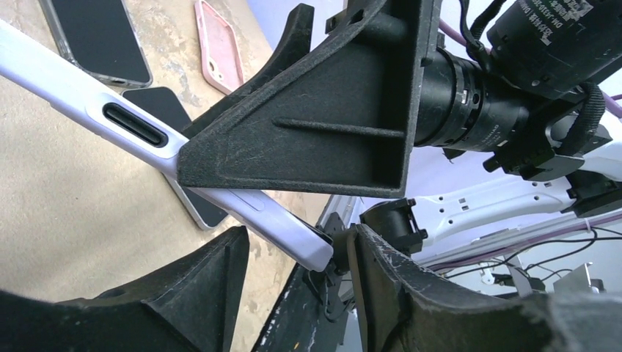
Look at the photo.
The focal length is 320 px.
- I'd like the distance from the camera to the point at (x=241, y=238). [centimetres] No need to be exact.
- 13cm
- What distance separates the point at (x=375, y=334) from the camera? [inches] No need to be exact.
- 4in
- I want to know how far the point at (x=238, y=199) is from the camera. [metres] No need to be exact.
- 0.11m
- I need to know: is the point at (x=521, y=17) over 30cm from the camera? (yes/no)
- No
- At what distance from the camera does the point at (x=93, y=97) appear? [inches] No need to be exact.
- 3in
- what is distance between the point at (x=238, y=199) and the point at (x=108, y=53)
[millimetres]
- 247mm
